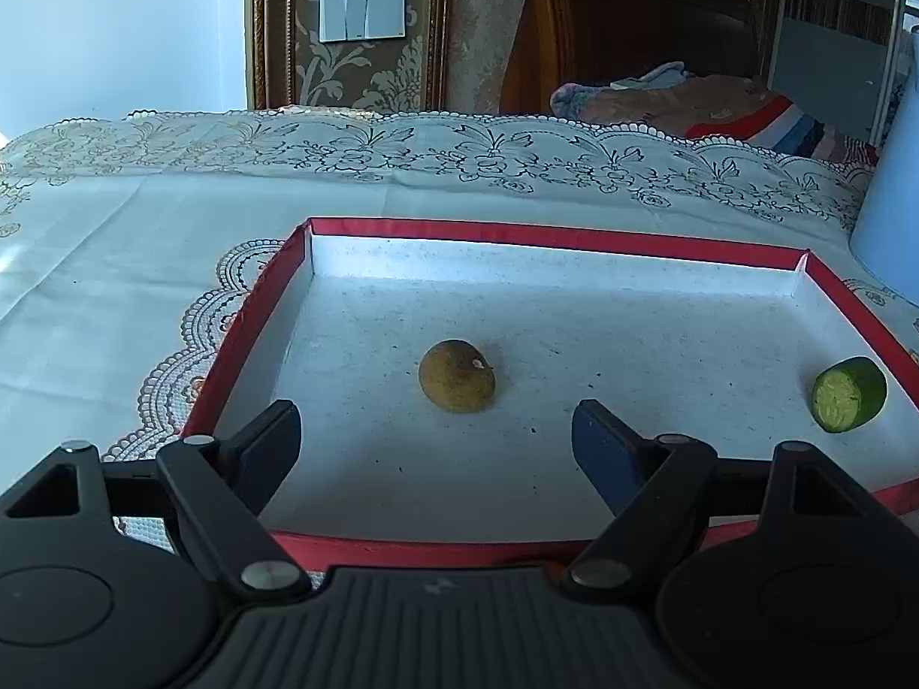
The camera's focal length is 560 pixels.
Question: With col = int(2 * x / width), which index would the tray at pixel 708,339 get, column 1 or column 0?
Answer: column 1

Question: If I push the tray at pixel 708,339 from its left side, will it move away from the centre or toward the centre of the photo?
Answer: away from the centre

